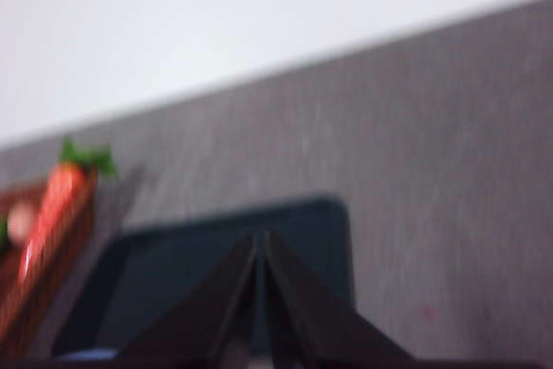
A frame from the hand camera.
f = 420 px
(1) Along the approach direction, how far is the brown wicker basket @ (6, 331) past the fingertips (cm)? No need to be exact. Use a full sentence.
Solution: The axial distance from the jaws to the brown wicker basket is 17 cm.
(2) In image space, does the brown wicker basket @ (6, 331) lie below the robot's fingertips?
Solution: Yes.
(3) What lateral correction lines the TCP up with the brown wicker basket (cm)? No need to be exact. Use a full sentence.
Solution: To be in line with the brown wicker basket, the fingertips should slide 21 cm to the left.
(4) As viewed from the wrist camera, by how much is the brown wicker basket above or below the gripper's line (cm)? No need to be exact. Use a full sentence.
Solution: On the wrist cam picture, the brown wicker basket is away from where the fingers aim, vertically, by 20 cm down.
